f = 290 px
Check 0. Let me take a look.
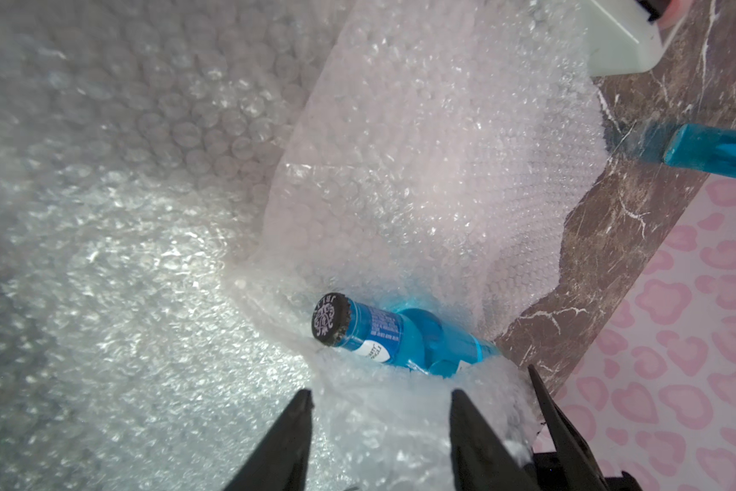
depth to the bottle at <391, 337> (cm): 18
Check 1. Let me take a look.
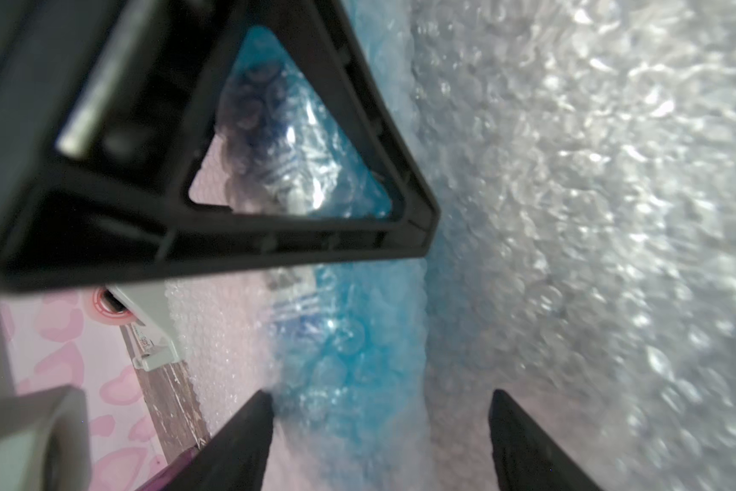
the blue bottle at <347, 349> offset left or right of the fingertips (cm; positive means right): -1
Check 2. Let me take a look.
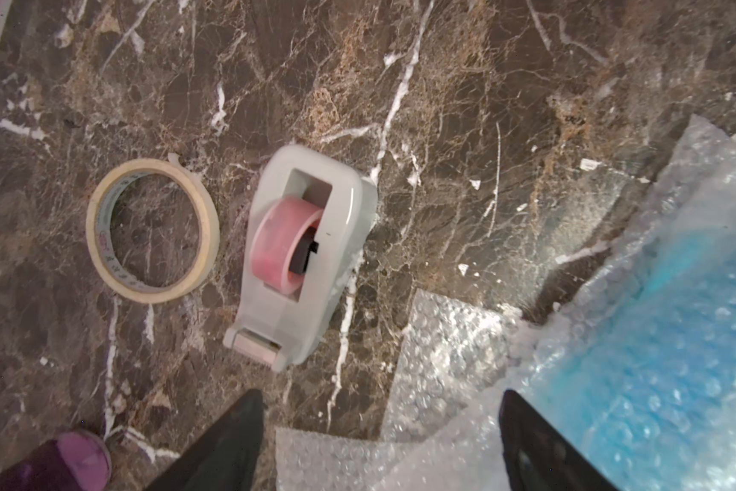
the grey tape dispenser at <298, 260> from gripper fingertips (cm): 8
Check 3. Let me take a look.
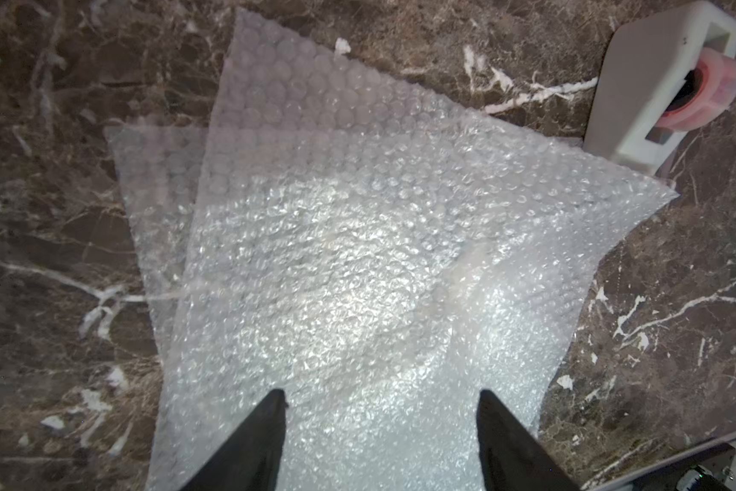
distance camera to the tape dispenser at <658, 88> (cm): 19
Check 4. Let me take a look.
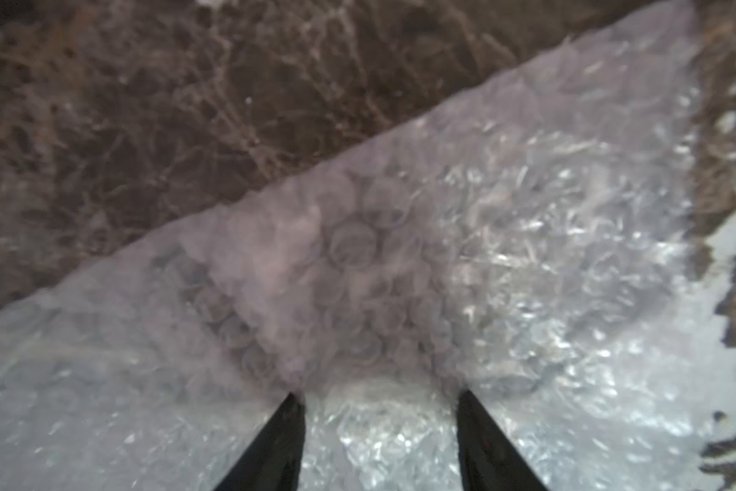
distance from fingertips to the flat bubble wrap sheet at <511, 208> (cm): 7
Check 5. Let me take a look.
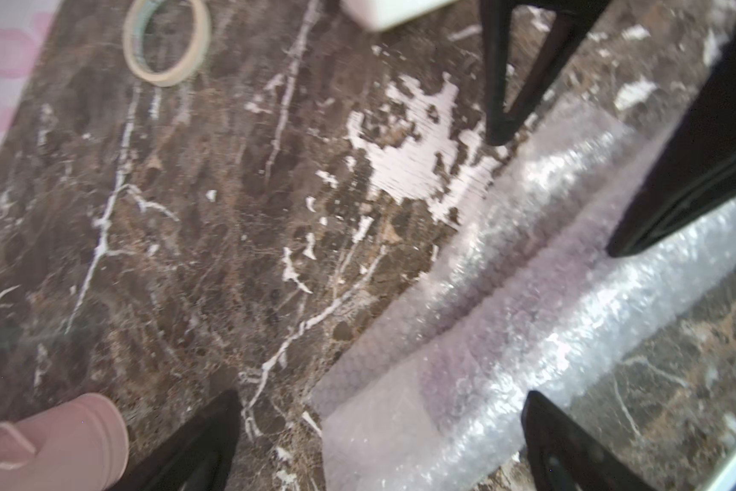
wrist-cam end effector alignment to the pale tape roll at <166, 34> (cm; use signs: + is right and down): -21, -13
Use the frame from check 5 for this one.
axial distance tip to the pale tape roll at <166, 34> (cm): 28
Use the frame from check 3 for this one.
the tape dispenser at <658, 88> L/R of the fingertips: right
